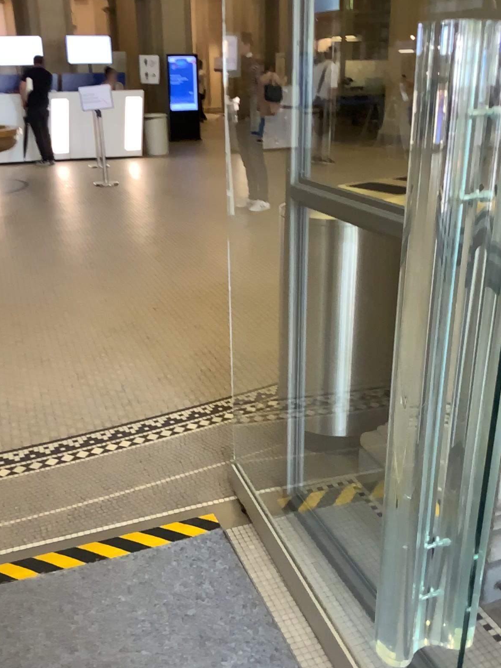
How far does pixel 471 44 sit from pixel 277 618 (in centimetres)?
159

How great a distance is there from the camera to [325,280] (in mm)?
2474

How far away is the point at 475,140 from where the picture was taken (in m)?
1.03

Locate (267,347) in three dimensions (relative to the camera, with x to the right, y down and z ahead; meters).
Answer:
(0.10, 0.08, 3.87)

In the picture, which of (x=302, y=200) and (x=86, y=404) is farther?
(x=86, y=404)

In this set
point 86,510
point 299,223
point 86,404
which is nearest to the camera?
point 299,223

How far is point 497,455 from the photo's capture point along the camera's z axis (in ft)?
4.36

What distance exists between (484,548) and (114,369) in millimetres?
2544

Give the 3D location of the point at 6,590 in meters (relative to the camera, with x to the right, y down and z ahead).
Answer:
(-0.76, 0.79, 2.07)

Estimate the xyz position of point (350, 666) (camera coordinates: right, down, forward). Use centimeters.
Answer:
(26, 85, 173)

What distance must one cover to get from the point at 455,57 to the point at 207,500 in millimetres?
1885

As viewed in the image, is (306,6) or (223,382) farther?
(223,382)

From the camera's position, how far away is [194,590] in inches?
81.0

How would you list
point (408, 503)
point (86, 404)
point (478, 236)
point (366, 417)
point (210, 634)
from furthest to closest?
1. point (86, 404)
2. point (366, 417)
3. point (210, 634)
4. point (408, 503)
5. point (478, 236)

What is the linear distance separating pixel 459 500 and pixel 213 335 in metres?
2.83

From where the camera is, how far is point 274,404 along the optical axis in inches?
128

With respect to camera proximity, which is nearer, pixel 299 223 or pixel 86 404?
pixel 299 223

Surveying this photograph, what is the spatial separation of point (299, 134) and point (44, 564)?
5.20ft

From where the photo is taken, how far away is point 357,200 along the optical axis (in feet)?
5.72

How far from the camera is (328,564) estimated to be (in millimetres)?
2168

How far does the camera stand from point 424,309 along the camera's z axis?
110 centimetres

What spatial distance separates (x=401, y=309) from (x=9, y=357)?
3.09 metres

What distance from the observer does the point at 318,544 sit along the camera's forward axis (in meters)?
2.27
